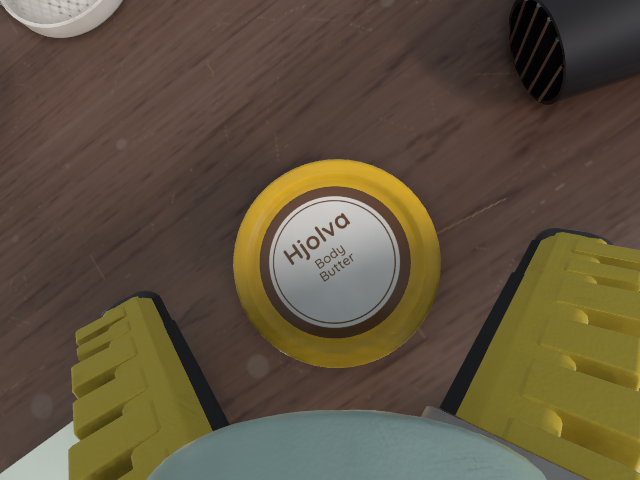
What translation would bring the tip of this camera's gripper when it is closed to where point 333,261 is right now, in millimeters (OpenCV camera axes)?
(-2, -12, 4)

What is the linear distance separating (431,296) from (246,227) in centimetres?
6.6

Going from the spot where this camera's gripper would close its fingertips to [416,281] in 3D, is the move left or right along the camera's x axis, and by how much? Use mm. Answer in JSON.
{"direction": "right", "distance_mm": 25}

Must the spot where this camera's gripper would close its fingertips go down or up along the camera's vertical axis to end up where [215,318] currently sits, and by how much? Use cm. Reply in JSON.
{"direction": "down", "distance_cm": 1.9}

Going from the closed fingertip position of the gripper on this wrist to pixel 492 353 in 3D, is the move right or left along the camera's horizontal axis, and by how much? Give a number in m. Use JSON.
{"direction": "right", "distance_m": 0.026}

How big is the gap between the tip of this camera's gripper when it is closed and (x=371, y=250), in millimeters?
19

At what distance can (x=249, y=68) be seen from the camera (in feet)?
0.61

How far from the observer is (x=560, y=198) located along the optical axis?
0.522 feet

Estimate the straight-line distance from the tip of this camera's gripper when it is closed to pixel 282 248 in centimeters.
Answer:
2.7

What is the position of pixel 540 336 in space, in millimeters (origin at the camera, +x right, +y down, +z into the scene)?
(42, 18, 67)

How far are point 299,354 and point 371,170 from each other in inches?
2.58

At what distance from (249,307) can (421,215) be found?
6.5 cm

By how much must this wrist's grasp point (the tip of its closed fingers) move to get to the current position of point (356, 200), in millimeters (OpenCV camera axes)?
(6, -33, 4)

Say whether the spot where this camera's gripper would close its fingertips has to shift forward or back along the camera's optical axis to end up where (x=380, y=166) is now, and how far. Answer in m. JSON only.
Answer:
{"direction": "forward", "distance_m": 0.056}

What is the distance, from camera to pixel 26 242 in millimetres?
196

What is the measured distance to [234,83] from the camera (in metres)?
0.19

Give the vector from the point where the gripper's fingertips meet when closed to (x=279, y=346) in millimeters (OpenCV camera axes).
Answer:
(-20, 16, 2)

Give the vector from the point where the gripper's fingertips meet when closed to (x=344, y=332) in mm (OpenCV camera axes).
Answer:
(1, 11, 1)

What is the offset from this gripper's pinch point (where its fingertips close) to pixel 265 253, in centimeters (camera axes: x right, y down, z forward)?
(-2.6, -1.5, 0.7)

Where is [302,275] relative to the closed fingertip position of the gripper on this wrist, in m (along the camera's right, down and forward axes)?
(-0.013, -0.008, 0.005)
